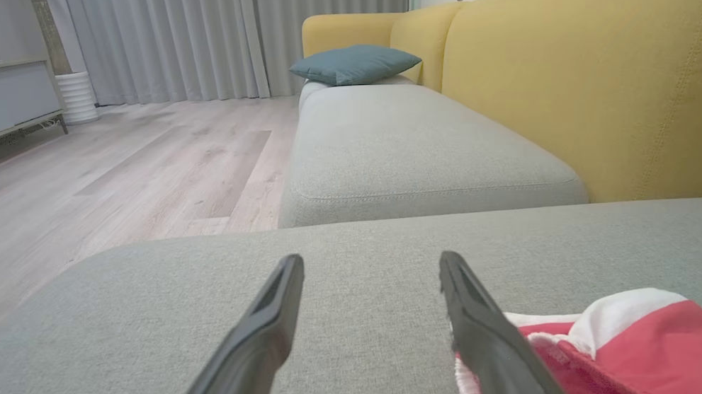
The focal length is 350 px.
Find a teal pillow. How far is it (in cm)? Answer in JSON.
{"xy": [358, 64], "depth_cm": 154.1}
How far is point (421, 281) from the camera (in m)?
0.30
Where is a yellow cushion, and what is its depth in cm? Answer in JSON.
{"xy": [648, 67], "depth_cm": 52.8}
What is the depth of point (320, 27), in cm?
250.4
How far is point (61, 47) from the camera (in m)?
2.50
